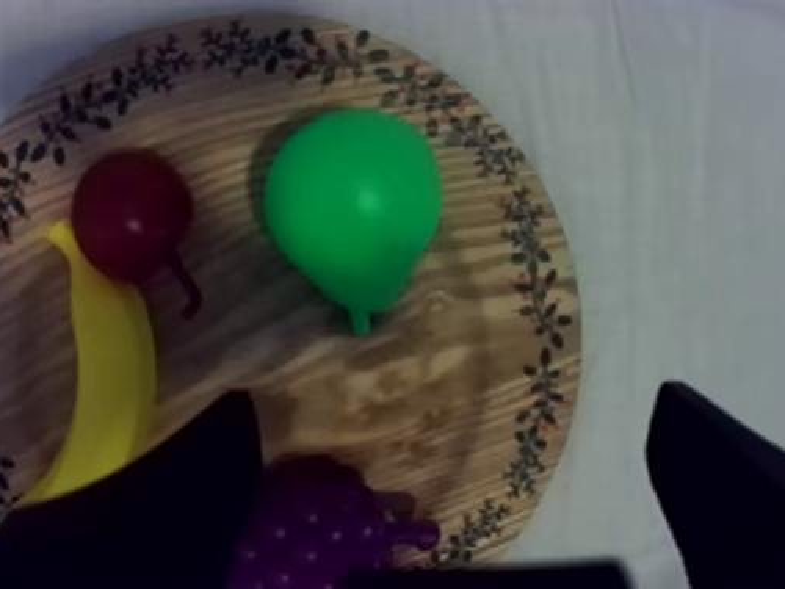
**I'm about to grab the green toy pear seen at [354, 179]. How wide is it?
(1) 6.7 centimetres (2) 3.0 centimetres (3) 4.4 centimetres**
1

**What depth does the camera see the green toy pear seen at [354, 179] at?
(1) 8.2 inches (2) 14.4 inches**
1

